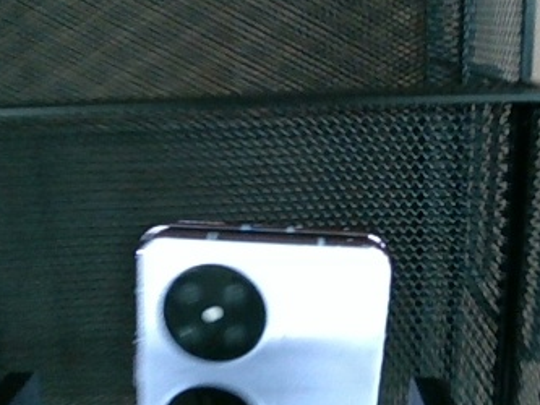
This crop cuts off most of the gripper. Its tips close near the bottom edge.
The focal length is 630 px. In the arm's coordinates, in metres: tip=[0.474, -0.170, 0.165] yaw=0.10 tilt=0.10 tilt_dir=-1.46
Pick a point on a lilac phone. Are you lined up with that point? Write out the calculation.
Lilac phone: at (263, 360)
Going straight down, the gripper lands at: (234, 342)
Offset right in the picture ≈ 0.008 m
Offset up in the picture ≈ -0.007 m
Picture right, in the arm's axes = (cos(yaw), sin(yaw)) = (cos(0.10), sin(0.10)) = (0.995, 0.100)
Picture up, in the arm's axes = (-sin(yaw), cos(yaw)) = (-0.100, 0.995)
Move = offset right · picture right + offset up · picture up = 0.008 · (0.995, 0.100) + (-0.007) · (-0.100, 0.995) = (0.009, -0.006) m
New position = tip + move = (0.474, -0.170) + (0.009, -0.006) = (0.483, -0.176) m
Distance to move = √(0.009² + (-0.006)²) = 0.011 m
Lined up (within 0.02 m)? 0.011 < 0.02, so yes
